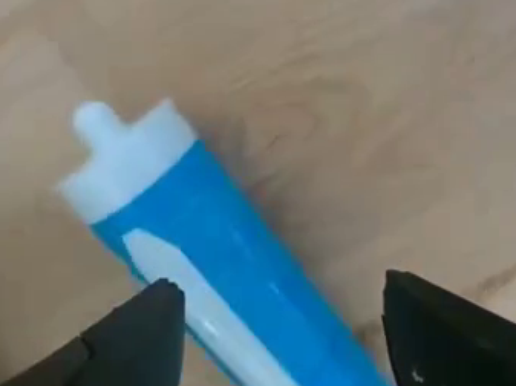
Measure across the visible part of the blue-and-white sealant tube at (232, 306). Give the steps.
Actual span ≈ 4.6 cm
Edges: (195, 336), (293, 258)
Span in pixels = √((293 - 195)² + (336 - 258)²) = 125 px
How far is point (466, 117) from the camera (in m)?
0.205
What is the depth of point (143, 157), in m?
0.159
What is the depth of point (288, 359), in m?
0.181
